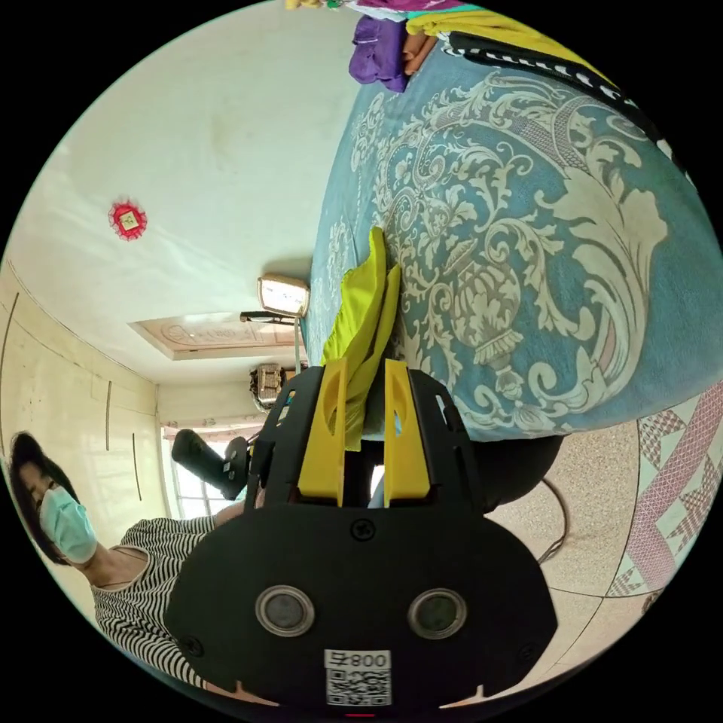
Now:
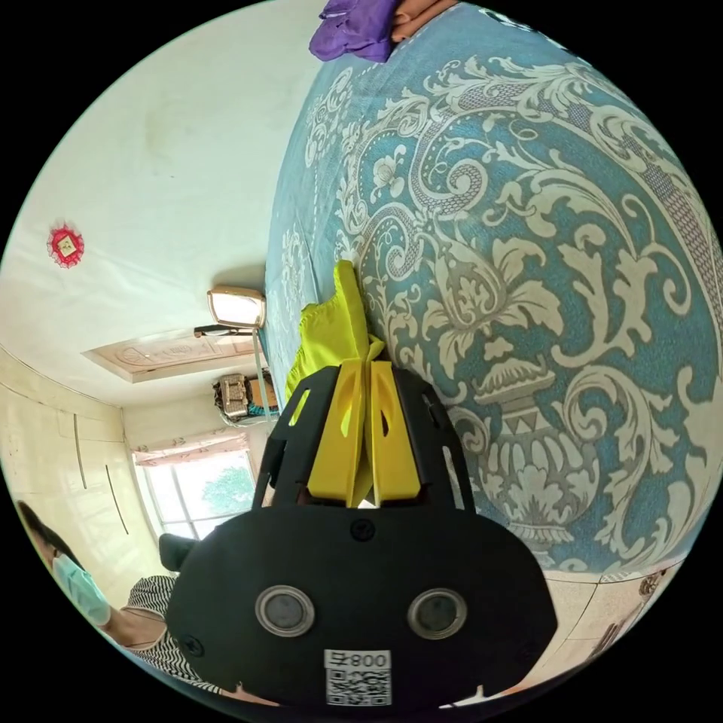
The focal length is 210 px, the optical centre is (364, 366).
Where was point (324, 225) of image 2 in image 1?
[365, 211]
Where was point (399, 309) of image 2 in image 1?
[406, 246]
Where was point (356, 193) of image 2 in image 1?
[385, 185]
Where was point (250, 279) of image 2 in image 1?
[298, 270]
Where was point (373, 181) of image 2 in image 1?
[395, 176]
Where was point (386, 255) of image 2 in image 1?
[401, 218]
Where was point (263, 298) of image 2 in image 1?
[308, 288]
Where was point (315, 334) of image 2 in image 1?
[353, 283]
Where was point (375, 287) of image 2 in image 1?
[394, 239]
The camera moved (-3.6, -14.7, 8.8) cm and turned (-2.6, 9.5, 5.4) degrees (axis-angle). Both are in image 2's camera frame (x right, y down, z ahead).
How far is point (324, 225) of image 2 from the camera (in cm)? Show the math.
In image 1: (365, 211)
Lens distortion: too large to triangulate
Depth by eye ≈ 32.8 cm
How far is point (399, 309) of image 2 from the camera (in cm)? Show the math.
In image 1: (406, 246)
Lens distortion: too large to triangulate
Depth by eye ≈ 20.4 cm
